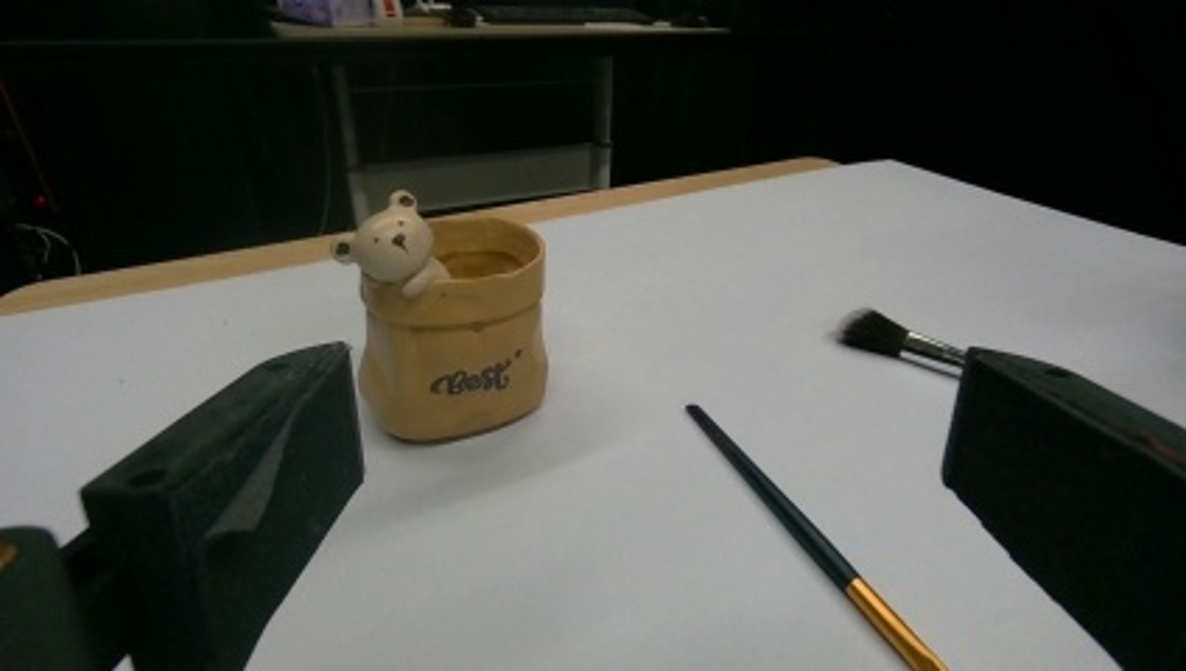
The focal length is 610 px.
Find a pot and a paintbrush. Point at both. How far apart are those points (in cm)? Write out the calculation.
Pot: pixel (454, 328), depth: about 23.6 cm
Paintbrush: pixel (812, 538), depth: about 22.3 cm
Offset across the image: about 15.5 cm
Depth offset = 23.6 - 22.3 = 1.3 cm
Distance = sqrt(offset across the image^2 + depth offset^2) = sqrt(15.5^2 + 1.3^2) = 15.6 cm
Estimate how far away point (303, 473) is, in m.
0.073
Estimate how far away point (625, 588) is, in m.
0.206
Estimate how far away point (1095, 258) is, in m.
0.466
